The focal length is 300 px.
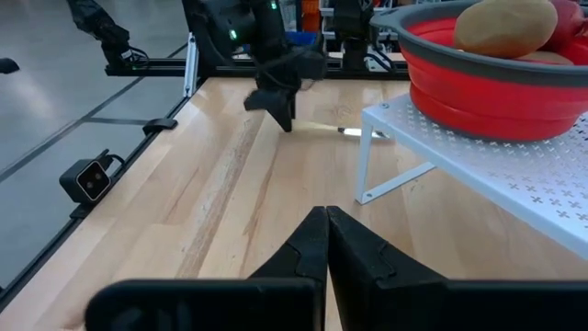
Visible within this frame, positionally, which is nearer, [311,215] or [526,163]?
[311,215]

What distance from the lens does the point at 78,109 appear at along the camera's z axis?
2436 mm

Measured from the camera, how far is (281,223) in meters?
0.37

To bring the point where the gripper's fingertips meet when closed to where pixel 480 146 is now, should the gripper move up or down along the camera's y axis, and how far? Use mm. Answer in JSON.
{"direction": "up", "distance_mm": 36}

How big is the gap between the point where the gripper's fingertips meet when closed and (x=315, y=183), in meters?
0.32

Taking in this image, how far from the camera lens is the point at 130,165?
47.6 centimetres

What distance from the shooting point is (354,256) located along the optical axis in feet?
0.22

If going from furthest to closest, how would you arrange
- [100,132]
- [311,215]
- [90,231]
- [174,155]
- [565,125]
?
[100,132] → [174,155] → [90,231] → [565,125] → [311,215]

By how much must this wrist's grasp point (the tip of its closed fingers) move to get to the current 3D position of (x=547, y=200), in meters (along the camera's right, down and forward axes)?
(0.164, 0.005, 0.093)

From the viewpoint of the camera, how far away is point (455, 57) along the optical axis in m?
0.20

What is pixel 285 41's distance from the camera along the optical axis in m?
0.42

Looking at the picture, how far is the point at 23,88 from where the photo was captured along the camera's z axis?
2.79 m

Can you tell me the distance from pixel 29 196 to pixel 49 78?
1.97m

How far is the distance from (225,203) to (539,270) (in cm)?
37.1

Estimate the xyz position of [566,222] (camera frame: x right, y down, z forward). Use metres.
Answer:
(0.174, 0.036, 0.188)

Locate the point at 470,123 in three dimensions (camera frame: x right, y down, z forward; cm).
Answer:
(14.6, -3.6, 24.4)

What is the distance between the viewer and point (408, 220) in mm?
370

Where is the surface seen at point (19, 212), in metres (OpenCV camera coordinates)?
(-1.463, 0.244, 1.553)

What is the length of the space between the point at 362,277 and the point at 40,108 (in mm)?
3279

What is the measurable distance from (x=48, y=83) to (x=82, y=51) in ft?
3.08

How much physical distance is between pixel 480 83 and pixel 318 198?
0.802 feet

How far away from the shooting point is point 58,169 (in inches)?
72.07

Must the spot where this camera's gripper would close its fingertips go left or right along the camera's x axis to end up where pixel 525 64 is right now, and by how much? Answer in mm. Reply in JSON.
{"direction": "right", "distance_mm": 132}

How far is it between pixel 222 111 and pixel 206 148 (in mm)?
127

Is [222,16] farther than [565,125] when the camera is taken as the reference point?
Yes

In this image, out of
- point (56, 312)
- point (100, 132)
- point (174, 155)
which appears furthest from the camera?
point (100, 132)
